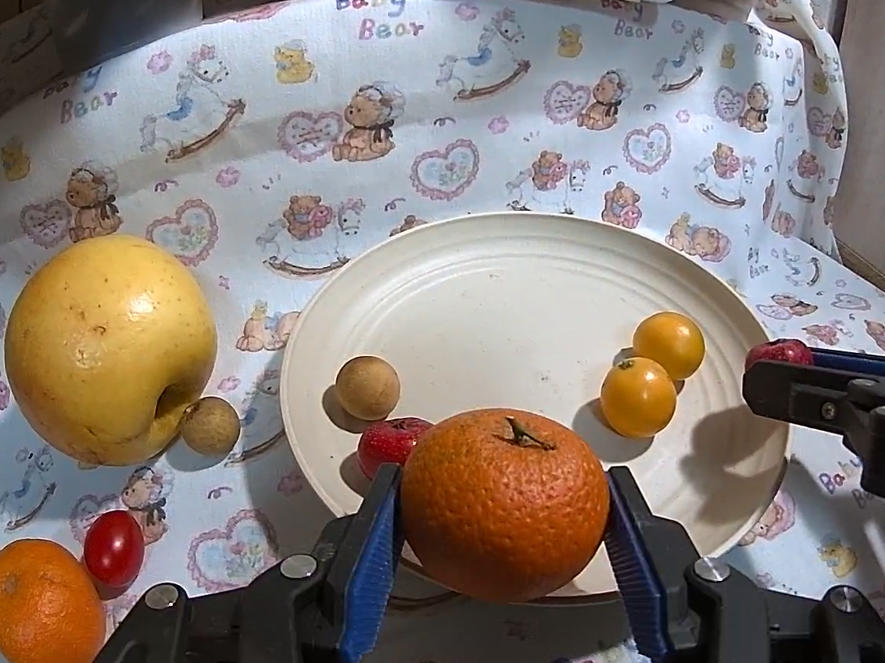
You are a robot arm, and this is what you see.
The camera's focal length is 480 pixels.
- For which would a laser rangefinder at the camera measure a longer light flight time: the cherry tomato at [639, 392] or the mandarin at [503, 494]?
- the cherry tomato
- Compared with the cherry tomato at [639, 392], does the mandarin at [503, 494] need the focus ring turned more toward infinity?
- no
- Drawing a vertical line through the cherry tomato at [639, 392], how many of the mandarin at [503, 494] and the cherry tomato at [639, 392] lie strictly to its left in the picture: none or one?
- one
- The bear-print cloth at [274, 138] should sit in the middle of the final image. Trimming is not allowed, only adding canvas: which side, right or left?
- left
